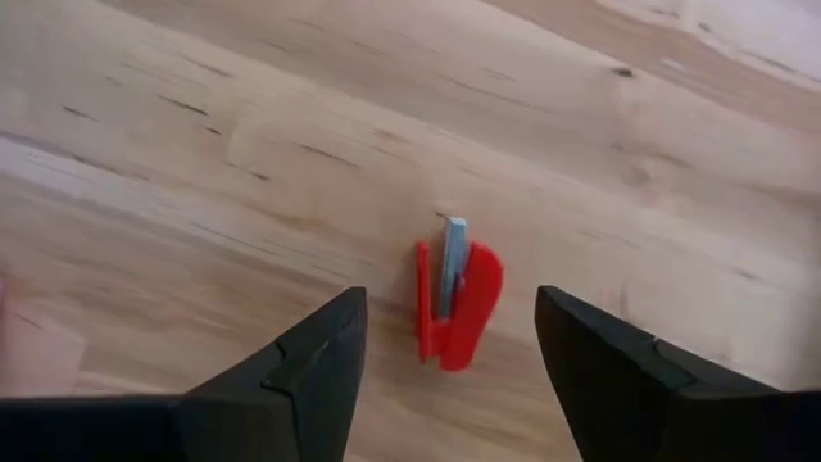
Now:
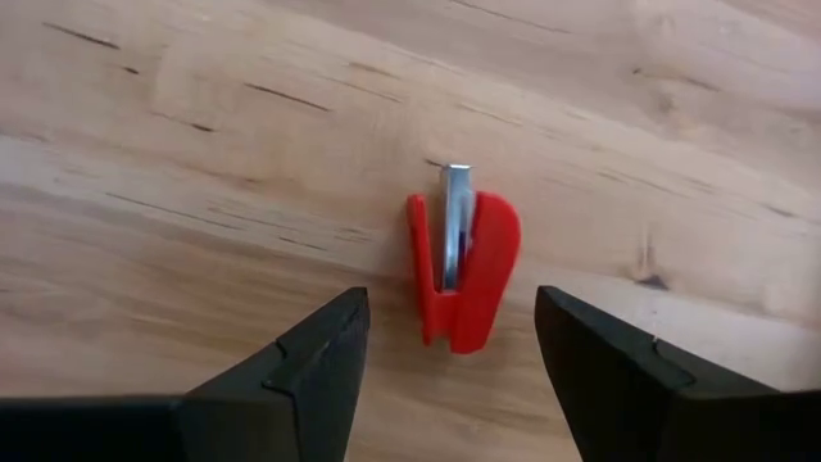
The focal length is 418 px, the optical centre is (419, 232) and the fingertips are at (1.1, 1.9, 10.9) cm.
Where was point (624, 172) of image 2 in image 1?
[601, 231]
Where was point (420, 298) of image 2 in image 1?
[419, 322]
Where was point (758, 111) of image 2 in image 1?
[728, 186]
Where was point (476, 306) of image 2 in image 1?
[464, 332]
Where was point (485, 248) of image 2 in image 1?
[474, 287]
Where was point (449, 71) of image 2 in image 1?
[455, 140]
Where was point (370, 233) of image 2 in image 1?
[384, 268]
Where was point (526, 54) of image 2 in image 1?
[521, 129]
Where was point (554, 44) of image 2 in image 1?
[545, 122]
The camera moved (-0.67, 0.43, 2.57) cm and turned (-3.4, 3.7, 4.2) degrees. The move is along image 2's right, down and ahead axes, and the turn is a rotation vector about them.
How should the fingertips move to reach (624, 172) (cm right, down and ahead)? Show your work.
In image 1: (601, 231)
Lens distortion: small
Without the rotation = (601, 231) rotated by (3.4, -3.7, -4.2) degrees = (569, 194)
Shift in x = 569 - 624 = -55 px
Pixels from centre = 569 - 419 = 150 px
Depth = (focal length * move right - pixels from centre * move ahead) / shift = (418 * (-0.67) - 150 * 2.57) / (-55) = (-280.06 - 385.5) / (-55) = -665.56 / (-55) = 12.1 cm
Right of the camera = (x - centre x) * depth / focal length = (624 - 419) * 12.1 / 418 = 5.9 cm
Down from the camera = (y - centre y) * depth / focal length = (172 - 232) * 12.1 / 418 = -1.7 cm
From the fingertips = (right, down, depth) - fingertips = (5.9, -1.7, 12.1) - (1.1, 1.9, 10.9) = (4.8, -3.6, 1.2) cm
Would the fingertips close on that exact spot? no
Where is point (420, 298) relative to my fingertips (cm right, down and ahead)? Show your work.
In image 1: (419, 322)
Lens distortion: small
Without the rotation = (419, 322) rotated by (3.4, -3.7, -4.2) degrees = (398, 297)
Shift in x = 398 - 420 = -22 px
Pixels from centre = 398 - 419 = -21 px
Depth = (focal length * move right - pixels from centre * move ahead) / shift = (418 * (-0.67) - (-21) * 2.57) / (-22) = (-280.06 - (-53.97)) / (-22) = -226.09 / (-22) = 10.3 cm
Right of the camera = (x - centre x) * depth / focal length = (420 - 419) * 10.3 / 418 = 0.0 cm
Down from the camera = (y - centre y) * depth / focal length = (298 - 232) * 10.3 / 418 = 1.6 cm
From the fingertips = (right, down, depth) - fingertips = (0.0, 1.6, 10.3) - (1.1, 1.9, 10.9) = (-1.1, -0.3, -0.6) cm
Would the fingertips close on that exact spot? yes
